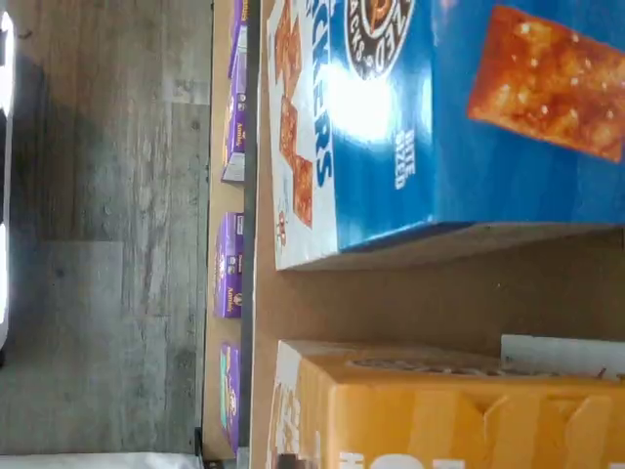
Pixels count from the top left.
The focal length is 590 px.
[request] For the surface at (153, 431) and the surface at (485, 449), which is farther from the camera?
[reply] The surface at (153, 431) lies farther out.
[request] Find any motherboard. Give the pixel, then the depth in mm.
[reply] This photo doesn't show any motherboard.
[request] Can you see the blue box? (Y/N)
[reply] Y
